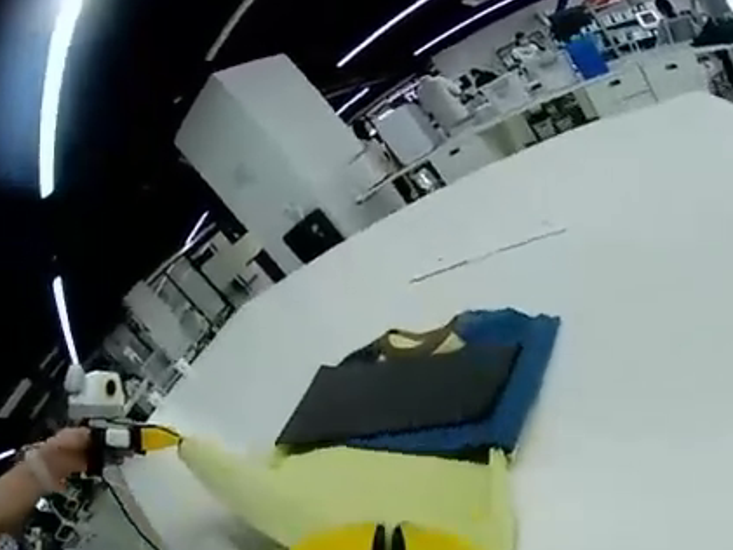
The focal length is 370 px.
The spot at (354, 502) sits 1 foot from the camera.
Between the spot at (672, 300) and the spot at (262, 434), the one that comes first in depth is the spot at (672, 300).
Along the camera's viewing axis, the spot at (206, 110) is 9 feet out.
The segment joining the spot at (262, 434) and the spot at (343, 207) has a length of 9 feet.
